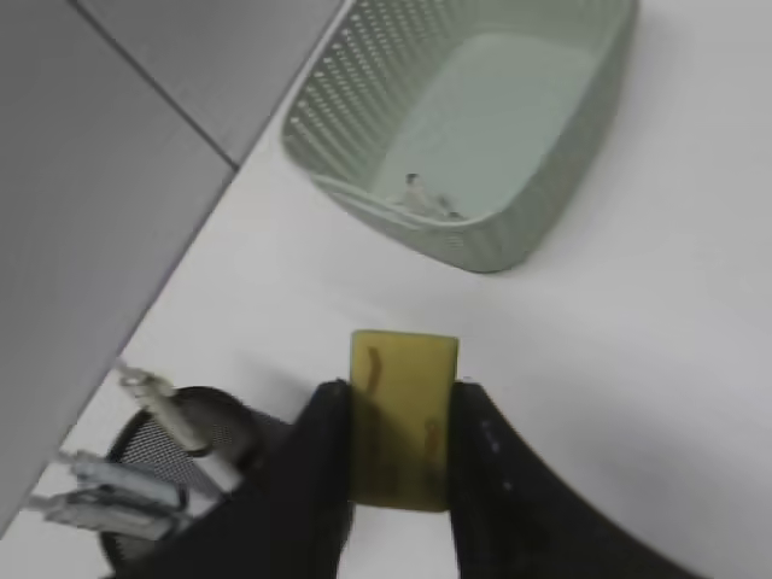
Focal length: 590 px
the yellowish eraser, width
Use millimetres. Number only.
17
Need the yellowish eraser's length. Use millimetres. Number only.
33
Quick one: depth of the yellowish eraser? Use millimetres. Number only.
111
